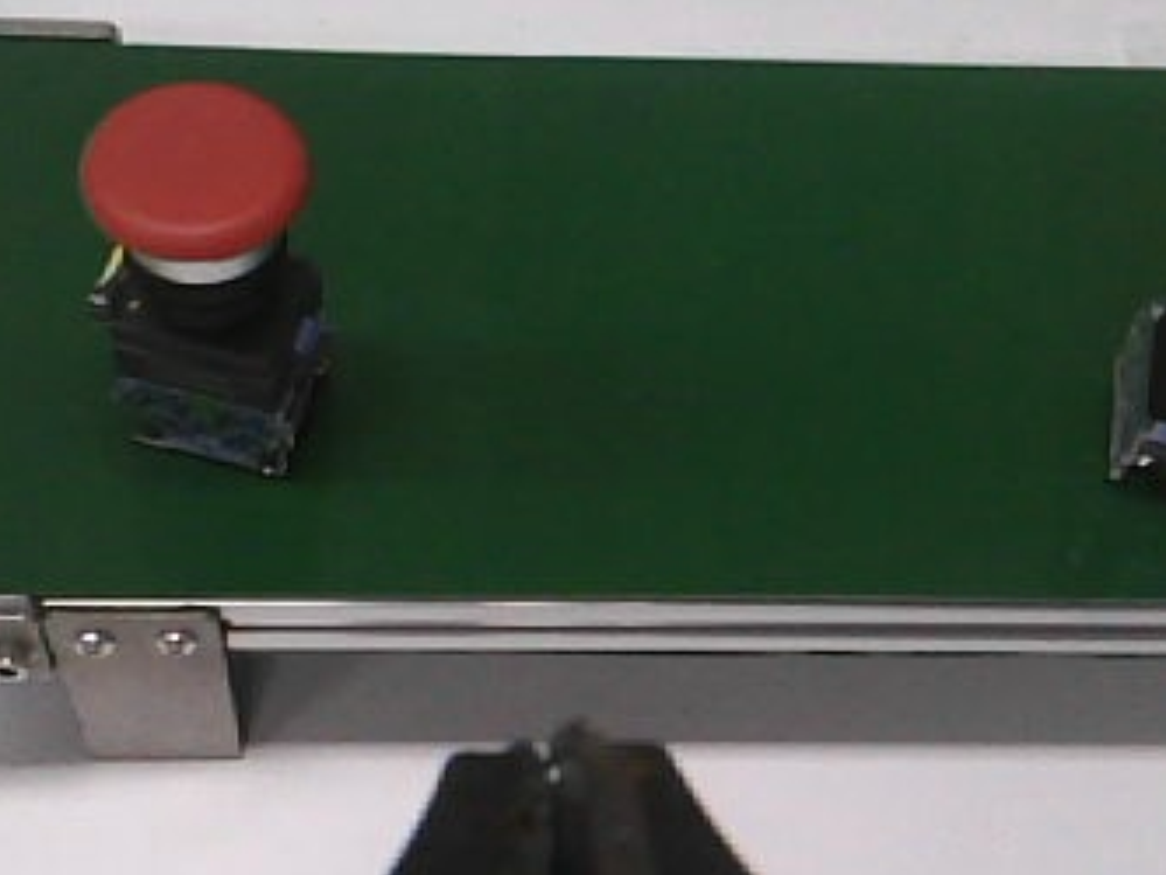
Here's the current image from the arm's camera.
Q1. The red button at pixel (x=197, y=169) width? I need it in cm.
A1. Approximately 3.8 cm.

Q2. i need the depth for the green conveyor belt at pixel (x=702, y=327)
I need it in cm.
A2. Approximately 37.2 cm.

